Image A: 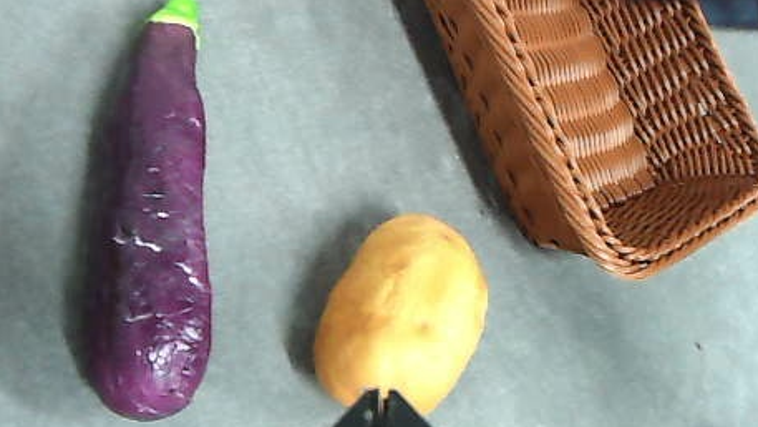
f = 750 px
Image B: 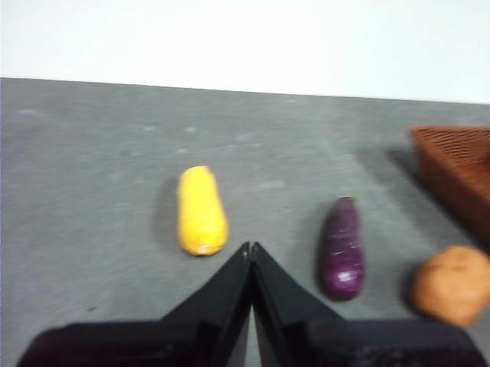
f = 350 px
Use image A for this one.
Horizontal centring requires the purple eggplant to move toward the right.
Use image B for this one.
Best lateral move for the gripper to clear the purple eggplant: left.
